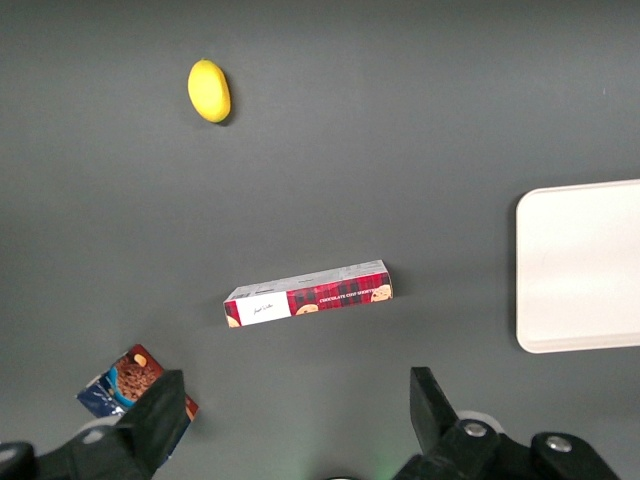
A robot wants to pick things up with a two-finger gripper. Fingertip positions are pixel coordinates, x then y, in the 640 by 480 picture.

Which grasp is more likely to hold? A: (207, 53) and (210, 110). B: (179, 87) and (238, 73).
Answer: B

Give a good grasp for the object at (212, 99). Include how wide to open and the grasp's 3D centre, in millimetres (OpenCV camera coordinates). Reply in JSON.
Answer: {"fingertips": [[188, 98], [236, 87]], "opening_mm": 72, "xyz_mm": [-160, -220, 558]}

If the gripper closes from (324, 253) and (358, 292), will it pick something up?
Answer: No

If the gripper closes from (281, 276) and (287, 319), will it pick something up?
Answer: Yes

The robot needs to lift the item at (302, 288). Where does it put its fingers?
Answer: [[301, 273], [312, 314]]

